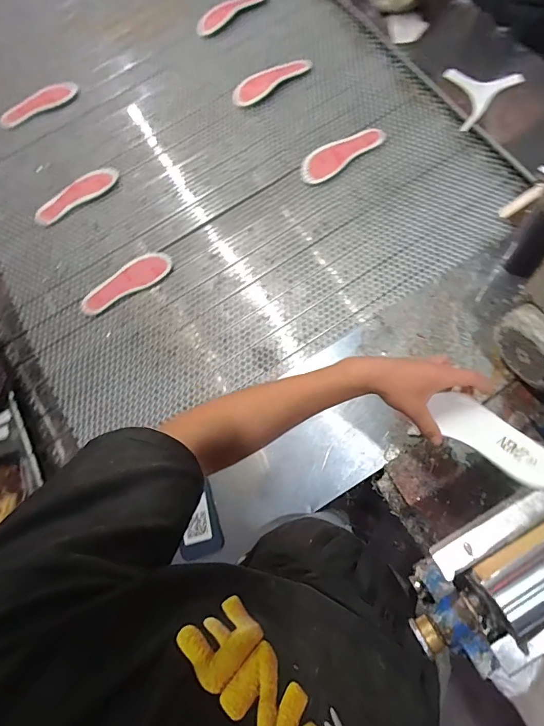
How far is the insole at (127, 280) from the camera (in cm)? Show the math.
Edges: (81, 305), (171, 258)
True size ≈ 23.3 cm
Apparent size = √((171 − 81)² + (305 − 258)²) = 102 px
Focal length ≈ 400 px
Depth = focal length × true size / apparent size = 400 × 23.3 / 102 = 91.4 cm
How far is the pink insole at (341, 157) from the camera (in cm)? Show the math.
Edges: (302, 180), (379, 129)
True size ≈ 22.3 cm
Apparent size = √((379 − 302)² + (180 − 129)²) = 92 px
Depth = focal length × true size / apparent size = 400 × 22.3 / 92 = 97.0 cm
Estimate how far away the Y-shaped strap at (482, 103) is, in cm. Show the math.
Edges: (443, 78), (524, 78)
True size ≈ 19.1 cm
Apparent size = 524 − 443 = 81 px
Depth = focal length × true size / apparent size = 400 × 19.1 / 81 = 94.3 cm
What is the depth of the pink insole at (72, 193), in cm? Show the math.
Edges: (34, 220), (118, 171)
True size ≈ 23.7 cm
Apparent size = √((118 − 34)² + (220 − 171)²) = 97 px
Depth = focal length × true size / apparent size = 400 × 23.7 / 97 = 97.7 cm
